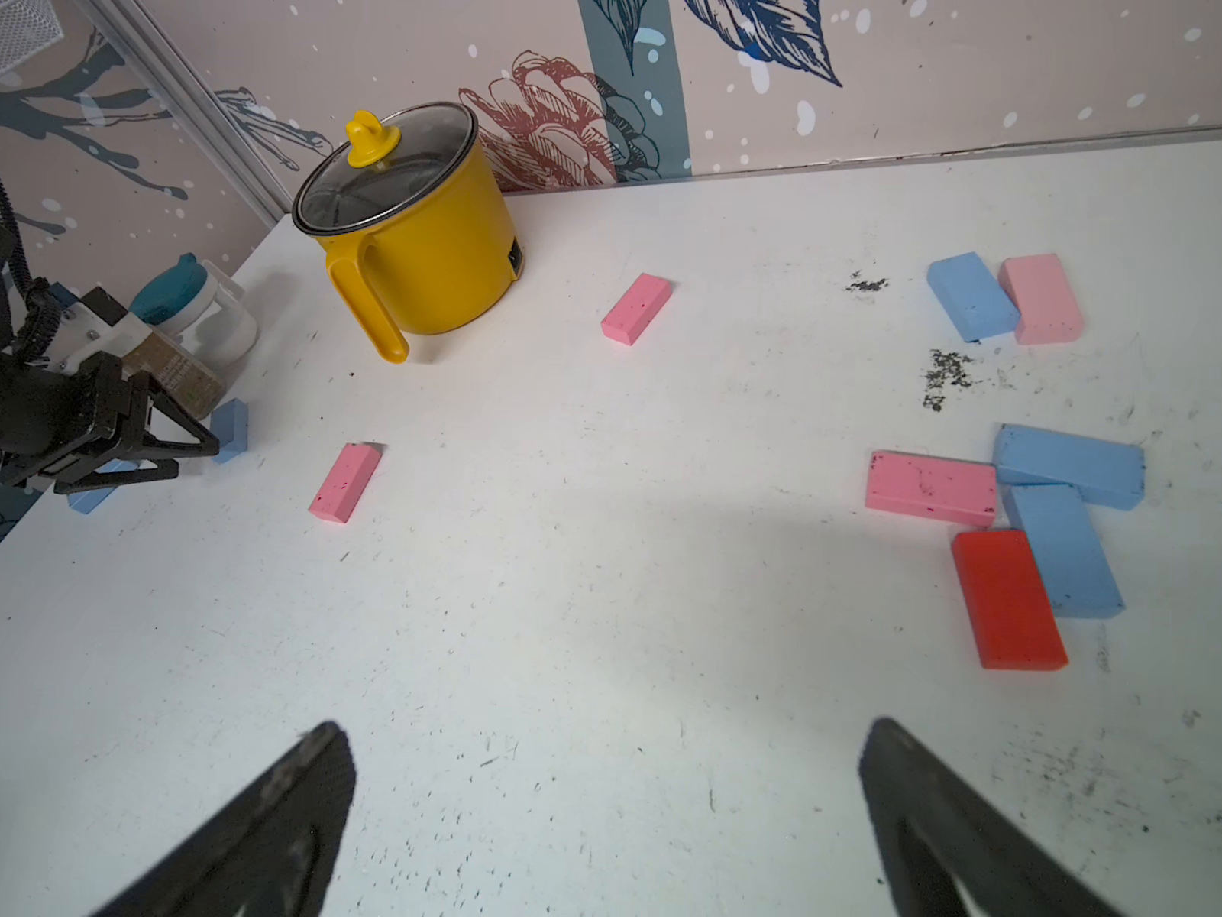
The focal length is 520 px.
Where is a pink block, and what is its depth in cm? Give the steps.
Location: (918, 485)
Edge pixels: (928, 517), (937, 458)
Apparent size = √((937 - 928)² + (517 - 458)²) = 60 px
Actual size ≈ 3.2 cm
Depth = focal length · actual size / apparent size = 520 · 3.2 / 60 = 27.7 cm
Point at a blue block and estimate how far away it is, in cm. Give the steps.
Location: (1045, 510)
Edge pixels: (1036, 560), (1097, 536)
Apparent size = √((1097 - 1036)² + (560 - 536)²) = 66 px
Actual size ≈ 3.0 cm
Depth = focal length · actual size / apparent size = 520 · 3.0 / 66 = 23.6 cm
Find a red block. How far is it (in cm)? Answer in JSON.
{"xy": [1010, 609], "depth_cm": 24.4}
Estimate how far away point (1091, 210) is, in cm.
36.4
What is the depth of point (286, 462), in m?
0.46
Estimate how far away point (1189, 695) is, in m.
0.22
